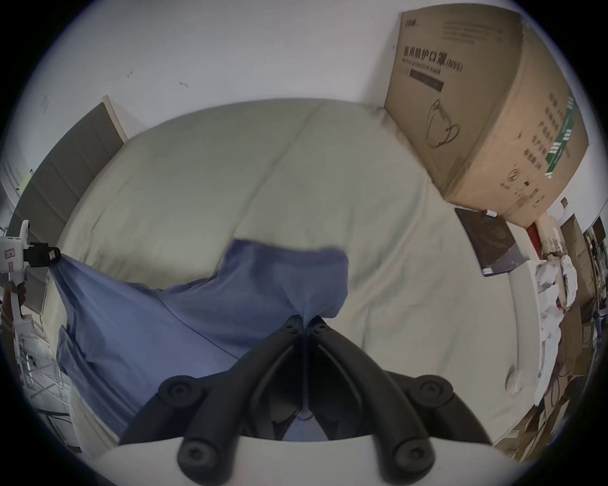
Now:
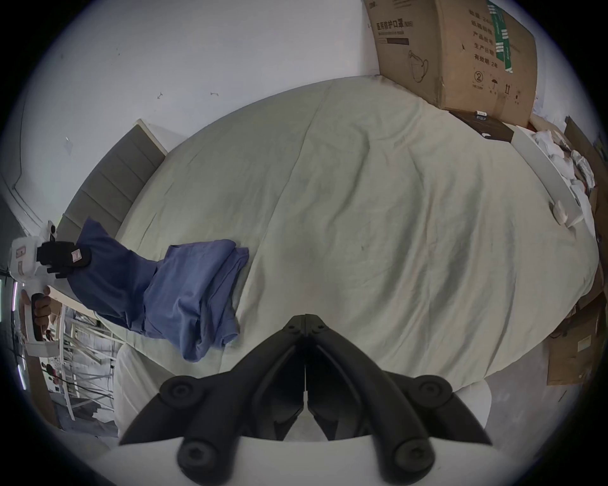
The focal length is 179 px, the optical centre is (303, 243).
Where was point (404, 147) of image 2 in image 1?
[367, 312]
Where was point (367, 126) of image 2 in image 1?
[331, 236]
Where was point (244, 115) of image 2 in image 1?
[203, 124]
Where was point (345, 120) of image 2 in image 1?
[304, 203]
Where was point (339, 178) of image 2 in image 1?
hidden
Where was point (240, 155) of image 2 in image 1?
[159, 221]
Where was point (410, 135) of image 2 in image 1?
[389, 277]
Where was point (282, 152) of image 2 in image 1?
[198, 253]
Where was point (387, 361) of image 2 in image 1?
out of view
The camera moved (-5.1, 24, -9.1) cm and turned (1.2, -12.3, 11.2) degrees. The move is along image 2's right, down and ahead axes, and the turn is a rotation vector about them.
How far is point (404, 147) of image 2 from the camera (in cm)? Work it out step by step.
In image 1: (367, 312)
Lens distortion: too large to triangulate
Estimated depth ≈ 26.5 cm
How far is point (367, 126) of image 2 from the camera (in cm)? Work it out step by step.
In image 1: (331, 236)
Lens distortion: too large to triangulate
Estimated depth ≈ 32.7 cm
